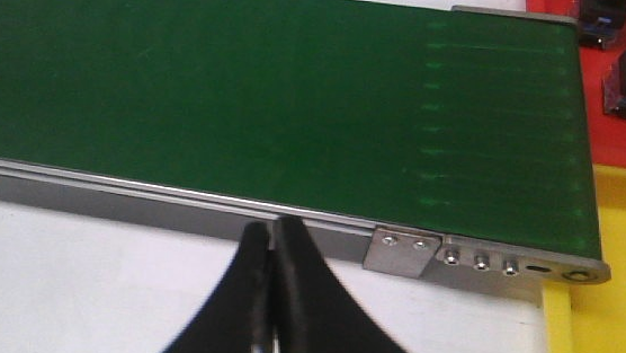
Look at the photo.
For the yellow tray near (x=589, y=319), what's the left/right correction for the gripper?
18.0 cm to the right

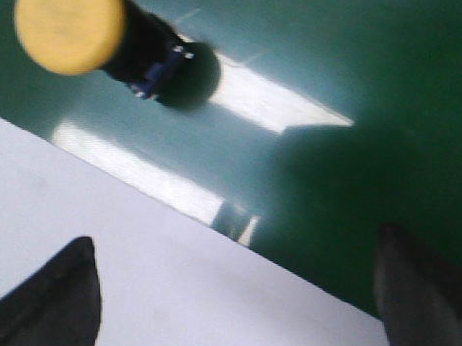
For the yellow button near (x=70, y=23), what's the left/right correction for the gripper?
5.0 cm to the left

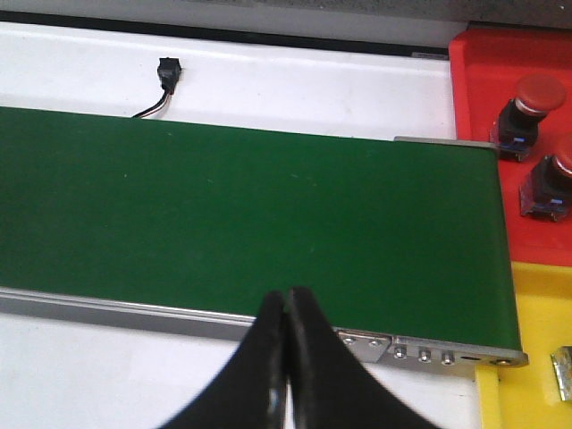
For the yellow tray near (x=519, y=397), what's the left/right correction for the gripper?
16.1 cm to the right

